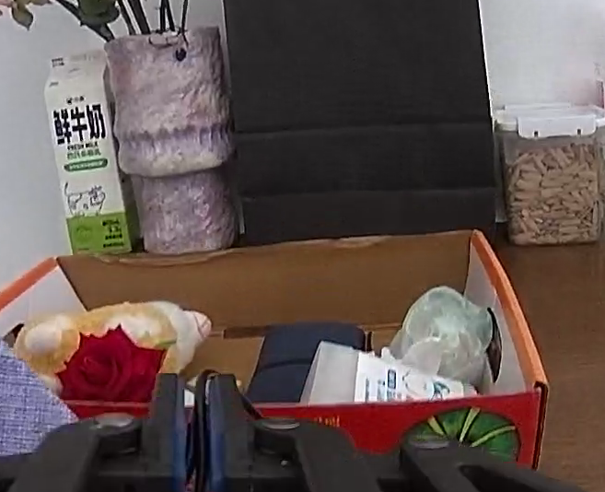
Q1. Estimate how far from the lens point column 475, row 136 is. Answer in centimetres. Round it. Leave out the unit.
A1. 62

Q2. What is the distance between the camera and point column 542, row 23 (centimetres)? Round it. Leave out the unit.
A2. 68

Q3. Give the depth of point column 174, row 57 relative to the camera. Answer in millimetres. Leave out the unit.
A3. 661

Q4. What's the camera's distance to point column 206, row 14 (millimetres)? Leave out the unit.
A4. 743

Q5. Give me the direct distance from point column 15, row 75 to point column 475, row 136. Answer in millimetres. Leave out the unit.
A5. 592

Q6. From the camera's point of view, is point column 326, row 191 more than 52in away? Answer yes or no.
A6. no

